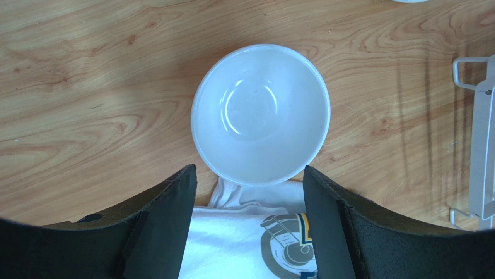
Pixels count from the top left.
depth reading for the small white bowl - 244 mm
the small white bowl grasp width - 116 mm
